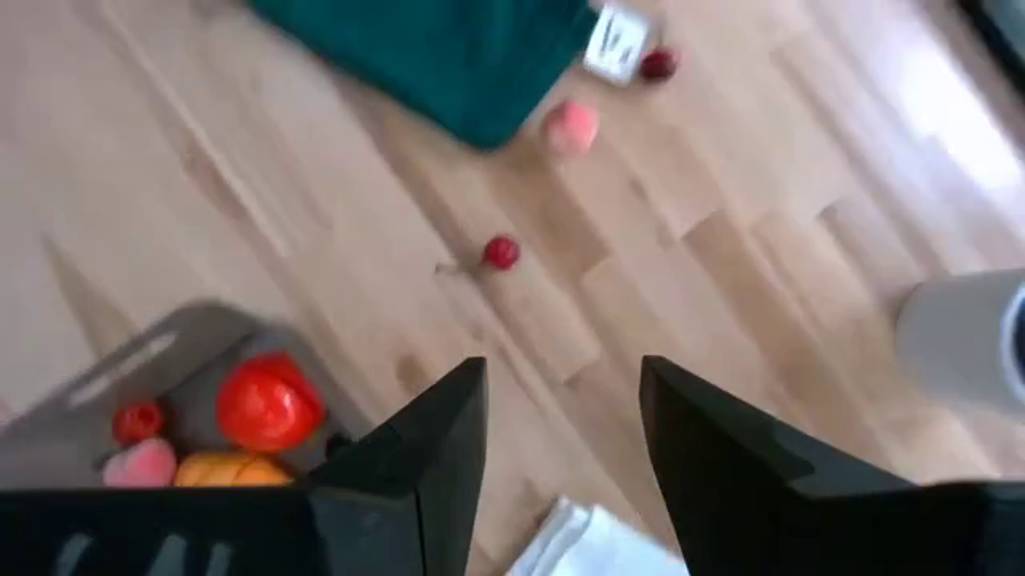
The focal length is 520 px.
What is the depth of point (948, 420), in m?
0.37
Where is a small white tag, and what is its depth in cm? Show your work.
Location: (614, 53)
Edge pixels: (591, 34), (640, 53)
Apparent span = √((640 − 591)² + (53 − 34)²) = 53 px
Physical span ≈ 3.6 cm
Depth = focal length × physical span ÷ apparent span = 520 × 3.6 ÷ 53 = 35.3 cm
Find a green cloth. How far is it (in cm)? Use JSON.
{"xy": [468, 56], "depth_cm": 33.6}
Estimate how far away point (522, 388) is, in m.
0.34
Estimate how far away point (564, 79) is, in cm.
35.1
